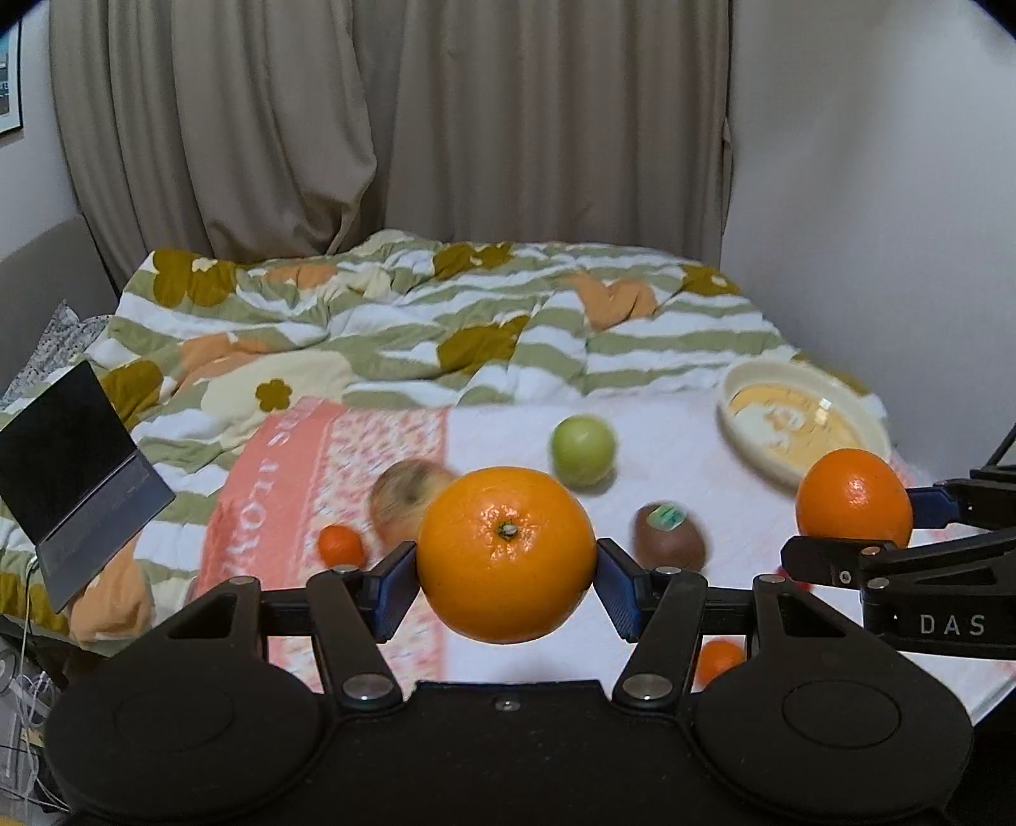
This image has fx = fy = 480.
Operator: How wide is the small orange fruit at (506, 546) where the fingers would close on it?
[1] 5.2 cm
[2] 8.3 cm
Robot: [1] 5.2 cm
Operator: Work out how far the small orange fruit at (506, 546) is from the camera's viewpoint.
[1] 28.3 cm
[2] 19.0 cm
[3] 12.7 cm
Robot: [3] 12.7 cm
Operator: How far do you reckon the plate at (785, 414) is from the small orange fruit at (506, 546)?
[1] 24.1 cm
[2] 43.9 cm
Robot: [2] 43.9 cm
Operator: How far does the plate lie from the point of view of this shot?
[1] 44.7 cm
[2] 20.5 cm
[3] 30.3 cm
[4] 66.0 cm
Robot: [1] 44.7 cm
